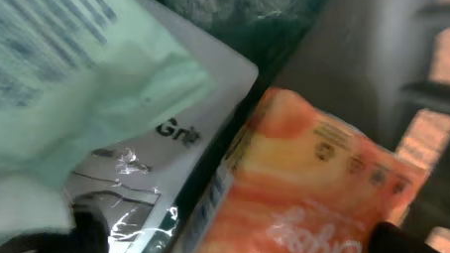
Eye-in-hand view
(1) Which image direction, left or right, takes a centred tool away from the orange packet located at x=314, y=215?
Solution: Left.
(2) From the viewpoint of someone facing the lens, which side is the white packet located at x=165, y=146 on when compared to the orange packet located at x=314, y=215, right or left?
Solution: Right.
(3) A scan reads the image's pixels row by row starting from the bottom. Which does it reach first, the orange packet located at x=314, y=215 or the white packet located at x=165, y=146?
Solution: The orange packet.
